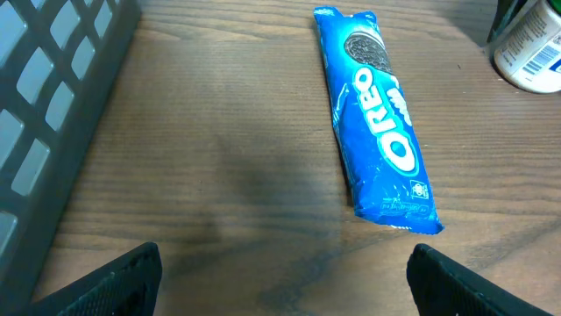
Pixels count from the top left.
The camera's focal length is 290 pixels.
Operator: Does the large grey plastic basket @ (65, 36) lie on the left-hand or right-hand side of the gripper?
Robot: Left.
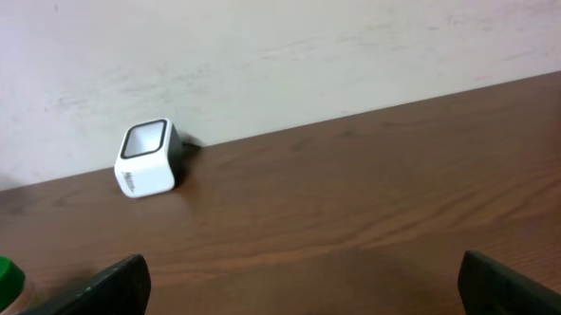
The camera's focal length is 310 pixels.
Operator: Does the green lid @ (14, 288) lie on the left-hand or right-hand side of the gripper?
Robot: Left.
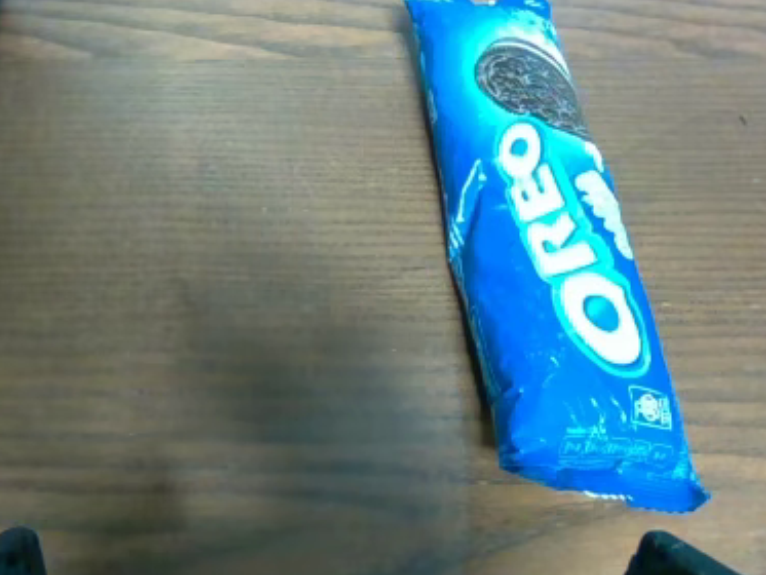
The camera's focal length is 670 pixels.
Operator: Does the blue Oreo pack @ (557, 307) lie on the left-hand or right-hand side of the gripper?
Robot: Right.
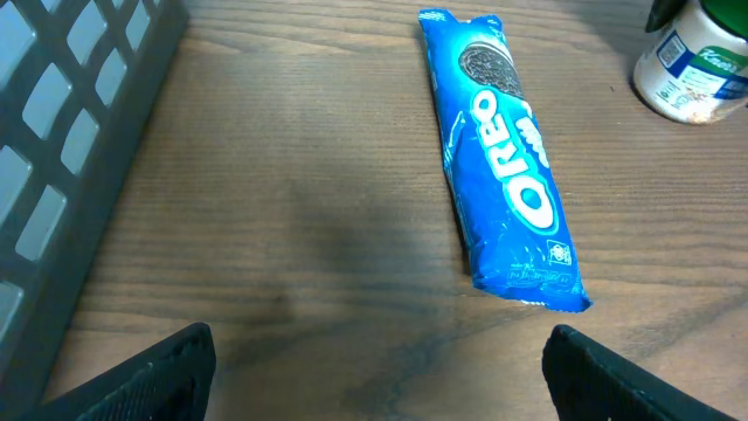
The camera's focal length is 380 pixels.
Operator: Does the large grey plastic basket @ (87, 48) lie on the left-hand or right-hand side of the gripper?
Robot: Left.
